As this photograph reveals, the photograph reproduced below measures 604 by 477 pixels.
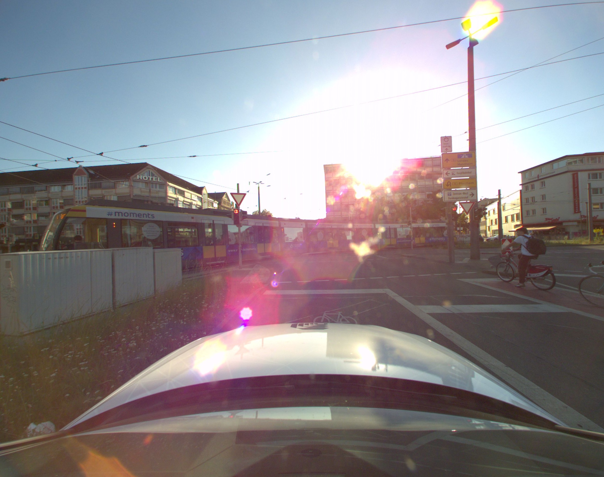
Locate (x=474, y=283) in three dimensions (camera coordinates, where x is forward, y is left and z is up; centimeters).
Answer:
(725, -540, -146)

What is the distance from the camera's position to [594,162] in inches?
1692

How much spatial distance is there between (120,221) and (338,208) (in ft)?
156

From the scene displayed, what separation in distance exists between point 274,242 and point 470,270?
41.0 ft

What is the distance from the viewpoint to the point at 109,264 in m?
4.06

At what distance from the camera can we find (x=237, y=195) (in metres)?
11.8

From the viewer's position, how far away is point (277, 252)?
58.4 feet

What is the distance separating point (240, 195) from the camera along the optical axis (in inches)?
469

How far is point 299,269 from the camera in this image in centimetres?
1122

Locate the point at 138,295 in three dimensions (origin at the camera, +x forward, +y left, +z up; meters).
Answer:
(4.51, 3.36, -1.15)

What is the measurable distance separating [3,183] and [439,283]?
92137mm

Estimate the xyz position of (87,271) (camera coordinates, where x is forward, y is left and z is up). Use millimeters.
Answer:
(3733, 3605, -563)

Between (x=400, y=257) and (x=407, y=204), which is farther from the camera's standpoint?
(x=407, y=204)

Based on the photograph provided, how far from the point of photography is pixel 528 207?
2045 inches

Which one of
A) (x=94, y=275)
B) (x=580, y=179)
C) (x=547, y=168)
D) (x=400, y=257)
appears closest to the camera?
(x=94, y=275)

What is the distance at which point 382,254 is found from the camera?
62.5 feet

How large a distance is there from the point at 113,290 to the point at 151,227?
697cm

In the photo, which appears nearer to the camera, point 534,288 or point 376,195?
point 534,288

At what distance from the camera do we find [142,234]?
973 centimetres

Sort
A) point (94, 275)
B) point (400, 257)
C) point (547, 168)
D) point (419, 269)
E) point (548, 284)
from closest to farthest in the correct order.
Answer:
point (94, 275) → point (548, 284) → point (419, 269) → point (400, 257) → point (547, 168)

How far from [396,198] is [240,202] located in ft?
161

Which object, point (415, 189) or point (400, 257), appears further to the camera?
point (415, 189)

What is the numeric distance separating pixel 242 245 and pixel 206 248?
2631 millimetres
